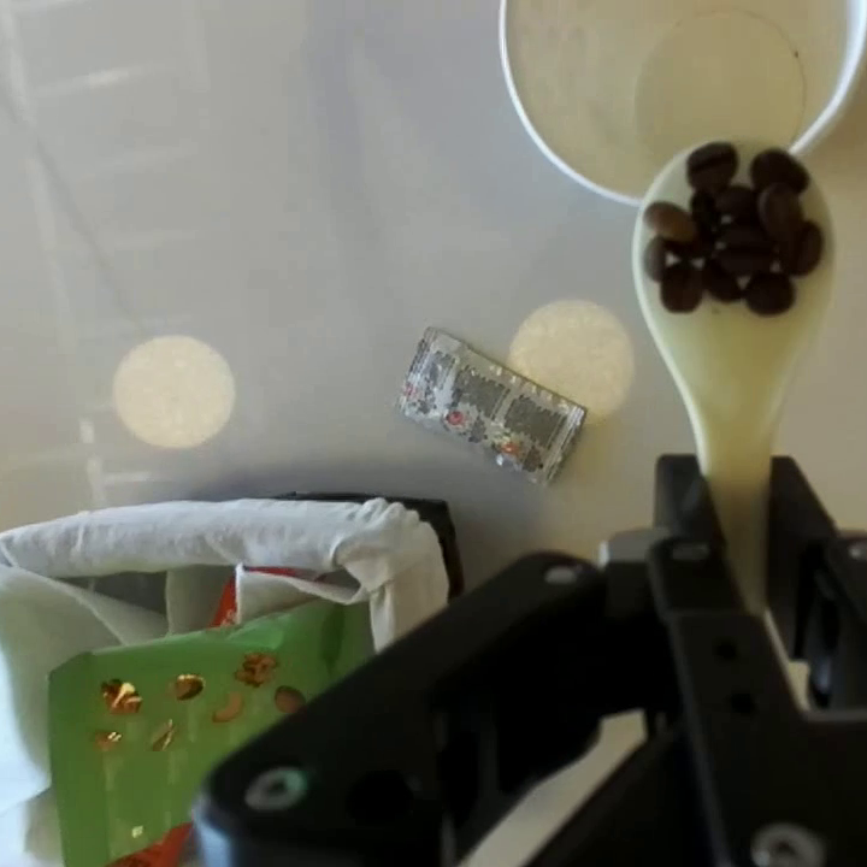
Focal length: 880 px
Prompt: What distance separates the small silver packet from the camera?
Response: 35.5 cm

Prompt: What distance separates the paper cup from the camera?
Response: 26.7 cm

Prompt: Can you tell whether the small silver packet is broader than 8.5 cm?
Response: no

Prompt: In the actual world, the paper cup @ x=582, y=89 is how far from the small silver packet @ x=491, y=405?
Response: 13.2 cm

